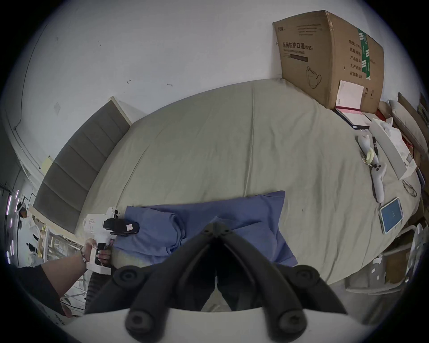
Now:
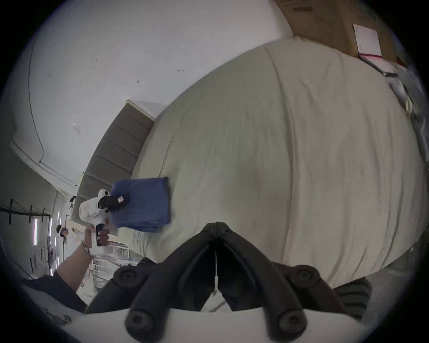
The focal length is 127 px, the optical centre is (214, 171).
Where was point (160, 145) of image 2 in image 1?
[132, 154]
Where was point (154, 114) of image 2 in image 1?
[132, 118]
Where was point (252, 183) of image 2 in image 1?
[208, 209]
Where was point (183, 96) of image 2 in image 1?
[164, 111]
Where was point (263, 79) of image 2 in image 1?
[239, 117]
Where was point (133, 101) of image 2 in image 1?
[117, 100]
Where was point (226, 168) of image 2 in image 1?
[188, 193]
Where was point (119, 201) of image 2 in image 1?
moved
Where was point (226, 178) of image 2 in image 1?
[187, 202]
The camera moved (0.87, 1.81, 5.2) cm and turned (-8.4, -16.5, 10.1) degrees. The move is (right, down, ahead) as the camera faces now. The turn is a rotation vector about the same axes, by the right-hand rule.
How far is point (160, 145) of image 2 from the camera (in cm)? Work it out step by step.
In image 1: (132, 154)
Lens distortion: too large to triangulate
Depth by eye ≈ 64.7 cm
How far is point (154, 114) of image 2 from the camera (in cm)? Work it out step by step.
In image 1: (132, 118)
Lens distortion: too large to triangulate
Depth by eye ≈ 115.4 cm
